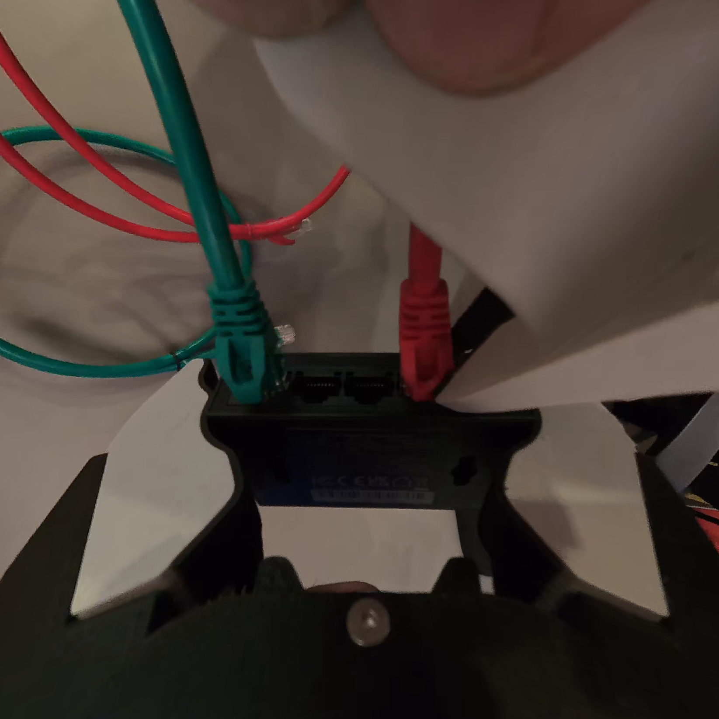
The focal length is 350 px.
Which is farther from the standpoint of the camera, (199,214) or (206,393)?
(206,393)

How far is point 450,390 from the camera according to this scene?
76mm

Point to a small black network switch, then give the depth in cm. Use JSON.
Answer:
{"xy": [371, 453], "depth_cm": 9.2}

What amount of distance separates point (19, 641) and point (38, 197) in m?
0.224

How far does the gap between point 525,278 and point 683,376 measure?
0.059 ft

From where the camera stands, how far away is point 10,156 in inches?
5.83

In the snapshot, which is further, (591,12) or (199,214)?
(199,214)

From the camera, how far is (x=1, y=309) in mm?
192

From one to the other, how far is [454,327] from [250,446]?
61mm

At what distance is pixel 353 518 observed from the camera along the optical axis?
294 mm

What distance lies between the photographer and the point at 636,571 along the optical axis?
0.180ft

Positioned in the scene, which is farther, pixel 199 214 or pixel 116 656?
pixel 199 214

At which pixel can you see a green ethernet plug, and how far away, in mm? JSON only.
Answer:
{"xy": [241, 344], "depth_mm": 83}

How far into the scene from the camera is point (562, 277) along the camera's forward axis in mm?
38

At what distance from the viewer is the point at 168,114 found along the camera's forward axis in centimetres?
6.5

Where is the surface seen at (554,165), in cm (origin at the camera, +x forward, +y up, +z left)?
(3.1, 1.7, -1.7)

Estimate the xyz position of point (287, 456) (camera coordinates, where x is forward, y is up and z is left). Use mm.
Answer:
(94, -27, 19)

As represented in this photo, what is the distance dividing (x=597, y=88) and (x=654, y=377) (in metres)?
0.028

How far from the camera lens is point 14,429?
19.8cm
